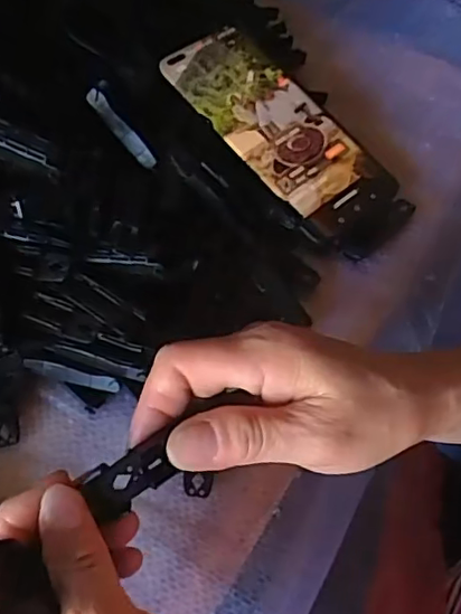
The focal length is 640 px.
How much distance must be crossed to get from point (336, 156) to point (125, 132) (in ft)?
0.461

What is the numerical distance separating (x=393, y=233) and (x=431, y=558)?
0.213 meters

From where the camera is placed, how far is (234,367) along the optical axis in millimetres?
233

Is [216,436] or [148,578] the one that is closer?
[216,436]

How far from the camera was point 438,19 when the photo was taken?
1.741 ft

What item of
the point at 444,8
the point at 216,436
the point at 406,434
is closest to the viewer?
the point at 216,436

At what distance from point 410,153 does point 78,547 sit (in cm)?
35.5

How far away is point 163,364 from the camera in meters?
0.235

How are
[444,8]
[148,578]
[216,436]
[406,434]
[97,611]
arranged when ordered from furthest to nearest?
[444,8] → [148,578] → [406,434] → [216,436] → [97,611]

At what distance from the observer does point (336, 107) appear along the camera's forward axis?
46.7 centimetres

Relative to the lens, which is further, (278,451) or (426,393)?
(426,393)

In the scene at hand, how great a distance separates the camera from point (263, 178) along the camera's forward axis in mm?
399

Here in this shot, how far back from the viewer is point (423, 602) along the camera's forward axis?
1.207ft

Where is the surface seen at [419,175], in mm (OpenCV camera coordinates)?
(123, -85, 435)

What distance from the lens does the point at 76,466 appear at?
311 mm

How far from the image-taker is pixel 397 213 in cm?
41.4

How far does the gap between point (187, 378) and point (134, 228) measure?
12.1cm

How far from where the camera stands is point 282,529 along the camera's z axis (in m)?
0.297

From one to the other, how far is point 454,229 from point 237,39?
7.67 inches

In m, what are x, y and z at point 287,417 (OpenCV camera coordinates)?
(0.020, 0.041, 0.230)

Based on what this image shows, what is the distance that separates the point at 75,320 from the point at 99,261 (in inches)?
1.36

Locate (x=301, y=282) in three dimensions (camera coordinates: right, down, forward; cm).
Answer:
(4.0, -1.3, 37.2)

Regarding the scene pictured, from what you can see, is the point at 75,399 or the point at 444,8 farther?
the point at 444,8
